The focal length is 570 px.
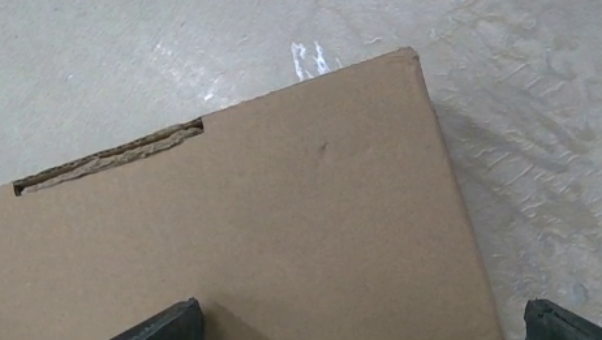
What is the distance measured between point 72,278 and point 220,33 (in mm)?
110

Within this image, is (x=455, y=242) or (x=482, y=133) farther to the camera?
(x=482, y=133)

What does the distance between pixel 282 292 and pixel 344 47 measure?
105 mm

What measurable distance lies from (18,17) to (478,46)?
0.19m

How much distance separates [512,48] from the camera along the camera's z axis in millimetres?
198

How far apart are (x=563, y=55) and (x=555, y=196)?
0.05 m

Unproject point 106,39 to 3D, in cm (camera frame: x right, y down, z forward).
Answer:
(-7.7, -5.2, 24.1)

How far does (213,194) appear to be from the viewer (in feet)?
0.51

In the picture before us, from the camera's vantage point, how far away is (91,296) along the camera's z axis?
161 mm

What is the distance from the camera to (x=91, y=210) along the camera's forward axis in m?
0.16

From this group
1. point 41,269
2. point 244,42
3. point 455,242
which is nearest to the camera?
point 455,242

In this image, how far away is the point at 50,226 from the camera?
167mm

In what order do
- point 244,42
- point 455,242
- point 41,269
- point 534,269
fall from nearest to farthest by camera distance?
1. point 455,242
2. point 41,269
3. point 534,269
4. point 244,42

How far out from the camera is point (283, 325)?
0.482ft

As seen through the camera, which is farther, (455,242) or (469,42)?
(469,42)

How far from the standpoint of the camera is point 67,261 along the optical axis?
0.539 ft

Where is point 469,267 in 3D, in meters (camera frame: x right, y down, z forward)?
(0.042, 0.024, 0.137)

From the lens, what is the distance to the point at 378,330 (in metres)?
0.14

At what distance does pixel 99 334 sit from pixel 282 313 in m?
0.05

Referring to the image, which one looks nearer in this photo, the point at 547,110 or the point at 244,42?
the point at 547,110

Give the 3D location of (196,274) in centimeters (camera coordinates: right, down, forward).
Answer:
(-2.7, 2.8, 15.4)

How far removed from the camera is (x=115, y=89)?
23.7cm

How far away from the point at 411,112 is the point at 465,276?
0.04 meters
